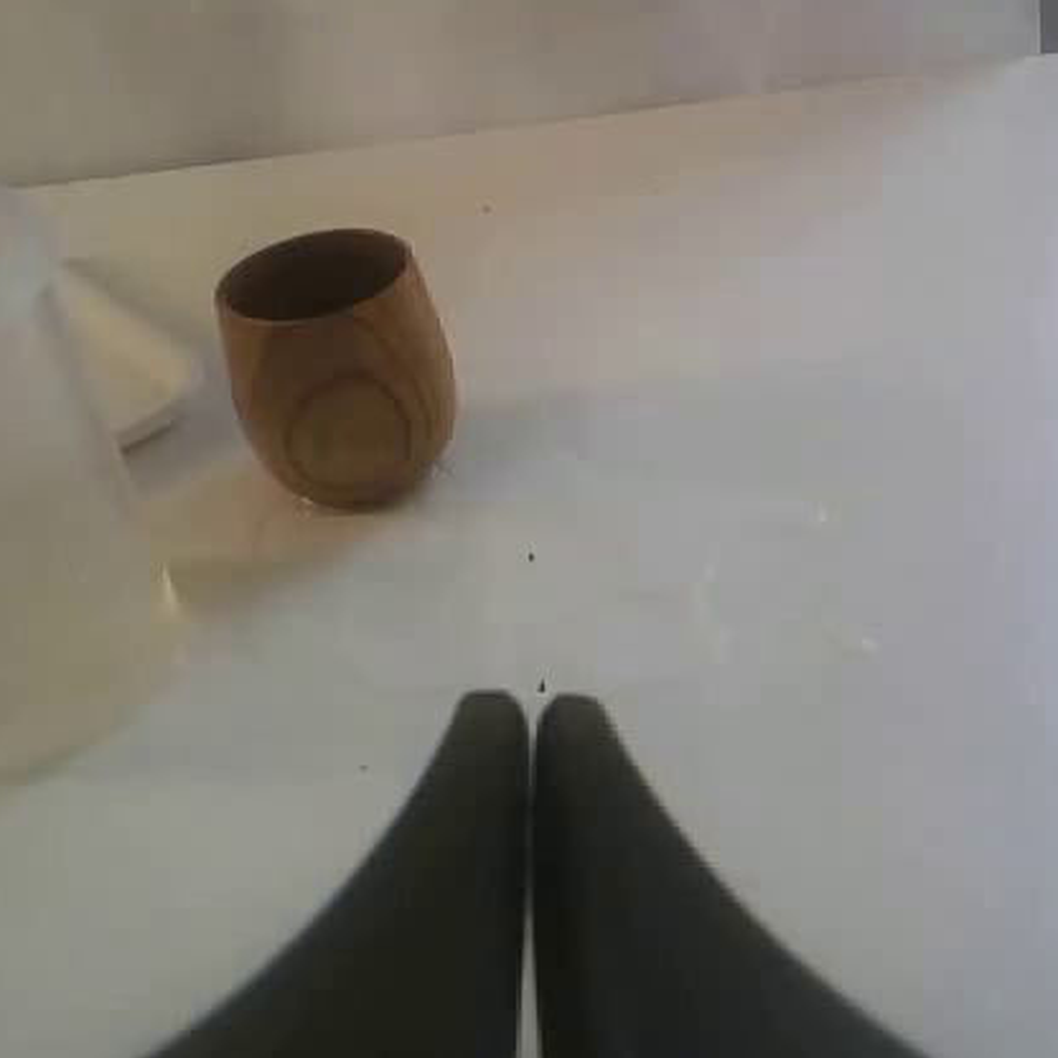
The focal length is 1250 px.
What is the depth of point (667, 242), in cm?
61.6
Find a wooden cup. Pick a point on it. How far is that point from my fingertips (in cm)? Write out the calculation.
Where the fingertips would meet: at (529, 834), depth ≈ 12.0 cm
Wooden cup: at (331, 331), depth ≈ 41.5 cm
Forward = object depth − fingertip depth = 41.5 − 12.0 = 29.5 cm
Right of the fingertips ≈ -6.2 cm
Down from the fingertips ≈ -8.3 cm
Distance = √(forward² + right² + down²) = √(29.5² + (-6.2)² + (-8.3)²) = 31.3 cm
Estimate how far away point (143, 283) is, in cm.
68.5
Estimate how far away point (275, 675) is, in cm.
40.2
